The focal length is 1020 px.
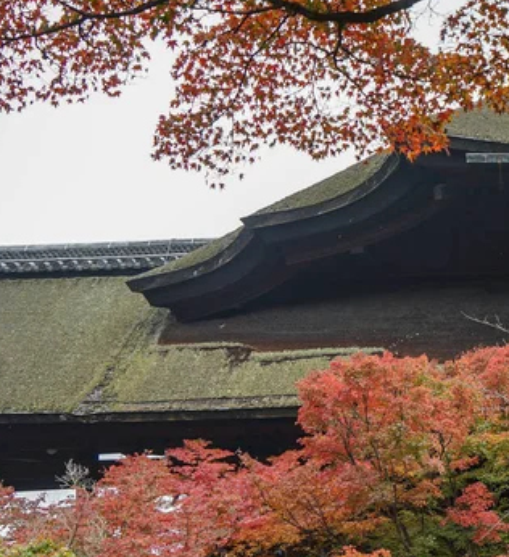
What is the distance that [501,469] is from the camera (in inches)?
322

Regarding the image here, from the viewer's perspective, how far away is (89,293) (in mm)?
16783

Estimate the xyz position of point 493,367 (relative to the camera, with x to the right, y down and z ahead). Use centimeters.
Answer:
(197, 74, 835)

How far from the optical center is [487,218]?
12.9m

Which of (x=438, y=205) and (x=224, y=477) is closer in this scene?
(x=224, y=477)

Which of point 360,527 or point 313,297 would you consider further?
point 313,297

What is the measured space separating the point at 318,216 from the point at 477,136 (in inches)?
88.8

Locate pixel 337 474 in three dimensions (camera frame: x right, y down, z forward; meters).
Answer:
(0.64, 1.51, 7.81)

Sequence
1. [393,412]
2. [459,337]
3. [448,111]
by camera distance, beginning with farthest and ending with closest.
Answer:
[459,337]
[393,412]
[448,111]

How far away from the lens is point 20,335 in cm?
1512

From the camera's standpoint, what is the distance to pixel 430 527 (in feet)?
26.4

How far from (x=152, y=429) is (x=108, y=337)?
10.4ft

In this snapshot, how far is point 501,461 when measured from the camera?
310 inches

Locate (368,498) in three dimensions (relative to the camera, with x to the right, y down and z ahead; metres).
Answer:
(0.87, 1.68, 7.69)

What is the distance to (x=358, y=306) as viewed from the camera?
13.1m

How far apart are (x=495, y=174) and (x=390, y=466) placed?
5.74 metres

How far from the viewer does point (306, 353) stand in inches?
461

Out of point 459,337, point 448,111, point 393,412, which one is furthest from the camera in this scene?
point 459,337

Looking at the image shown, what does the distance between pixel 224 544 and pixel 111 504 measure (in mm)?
975

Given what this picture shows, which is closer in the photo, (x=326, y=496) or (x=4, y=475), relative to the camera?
(x=326, y=496)

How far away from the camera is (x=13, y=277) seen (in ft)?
58.2

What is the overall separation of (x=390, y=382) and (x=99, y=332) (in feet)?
25.5

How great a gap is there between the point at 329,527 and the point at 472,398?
4.99 ft
